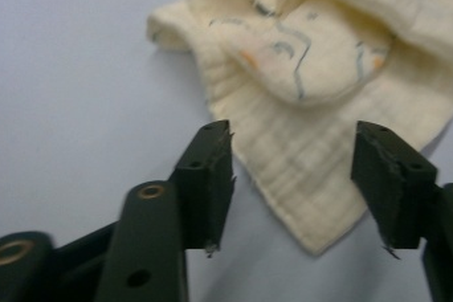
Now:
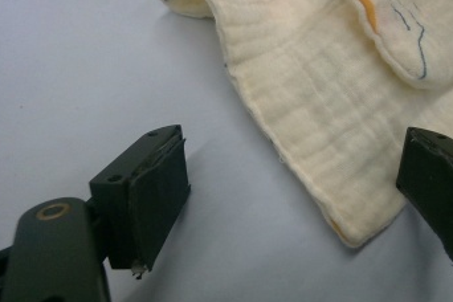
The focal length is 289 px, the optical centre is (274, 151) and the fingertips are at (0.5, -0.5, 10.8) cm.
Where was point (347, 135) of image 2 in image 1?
[303, 154]
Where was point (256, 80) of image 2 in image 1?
[230, 113]
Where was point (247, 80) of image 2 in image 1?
[223, 114]
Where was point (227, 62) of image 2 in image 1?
[208, 100]
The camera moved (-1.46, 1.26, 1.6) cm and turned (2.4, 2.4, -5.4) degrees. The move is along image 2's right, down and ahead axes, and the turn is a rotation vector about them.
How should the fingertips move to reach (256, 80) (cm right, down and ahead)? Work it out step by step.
In image 1: (230, 113)
Lens distortion: small
Corrected for the turn = (230, 113) rotated by (-2.4, -2.4, 5.4) degrees = (221, 120)
Disparity in y = 120 - 80 = 40 px
Pixels from centre = 120 - 151 = -31 px
Depth = (focal length * move down - pixels from centre * move ahead) / disparity = (289 * 1.26 - (-31) * 1.6) / 40 = (364.14 - (-49.6)) / 40 = 413.74 / 40 = 10.3 cm
Right of the camera = (x - centre x) * depth / focal length = (256 - 274) * 10.3 / 289 = -0.6 cm
Down from the camera = (y - centre y) * depth / focal length = (80 - 151) * 10.3 / 289 = -2.5 cm
From the fingertips = (right, down, depth) - fingertips = (-0.6, -2.5, 10.3) - (0.5, -0.5, 10.8) = (-1.1, -2.0, -0.5) cm
Between the fingers? no
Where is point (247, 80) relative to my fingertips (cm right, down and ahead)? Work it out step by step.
In image 1: (223, 114)
Lens distortion: small
Corrected for the turn = (223, 114) rotated by (-2.4, -2.4, 5.4) degrees = (214, 121)
Disparity in y = 121 - 80 = 41 px
Pixels from centre = 121 - 151 = -30 px
Depth = (focal length * move down - pixels from centre * move ahead) / disparity = (289 * 1.26 - (-30) * 1.6) / 41 = (364.14 - (-48)) / 41 = 412.14 / 41 = 10.1 cm
Right of the camera = (x - centre x) * depth / focal length = (247 - 274) * 10.1 / 289 = -0.9 cm
Down from the camera = (y - centre y) * depth / focal length = (80 - 151) * 10.1 / 289 = -2.5 cm
From the fingertips = (right, down, depth) - fingertips = (-0.9, -2.5, 10.1) - (0.5, -0.5, 10.8) = (-1.4, -2.0, -0.7) cm
Between the fingers? no
